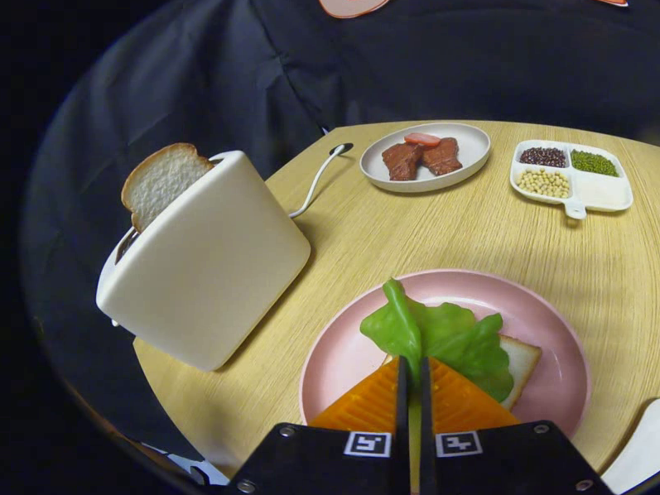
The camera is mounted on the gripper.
Question: Is the camera closer to the leafy greens seen at [450, 338] than to pixel [252, 257]? Reply YES or NO.
Answer: YES

Question: Is the camera closer to pixel [348, 183] than to pixel [235, 265]? Reply YES or NO.
Answer: NO

Question: Is the camera closer to pixel [468, 251] than to pixel [381, 205]? Reply YES or NO.
Answer: YES

Question: Is the camera closer to pixel [545, 160] than to pixel [643, 237]? Reply YES or NO.
Answer: NO

Question: I need the actual distance from the leafy greens seen at [450, 338] to pixel [468, 251], not the on-screen one.
Answer: About 0.139 m

